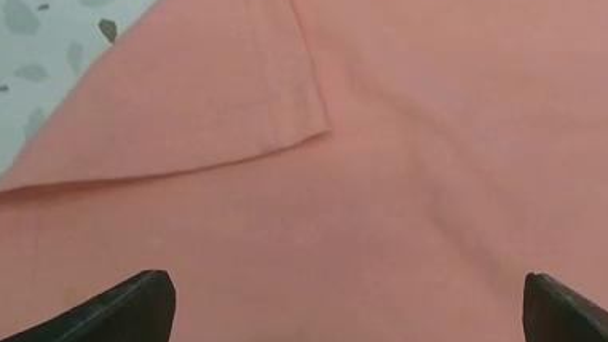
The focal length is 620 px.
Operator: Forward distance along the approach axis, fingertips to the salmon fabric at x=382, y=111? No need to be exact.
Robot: 14 cm.
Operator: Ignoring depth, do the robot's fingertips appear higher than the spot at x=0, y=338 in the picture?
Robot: Yes.
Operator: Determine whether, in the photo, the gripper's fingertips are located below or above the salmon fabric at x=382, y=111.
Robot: In the photo, the gripper's fingertips are below the salmon fabric at x=382, y=111.
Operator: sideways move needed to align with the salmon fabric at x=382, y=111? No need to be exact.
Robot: About 1 cm to the right.
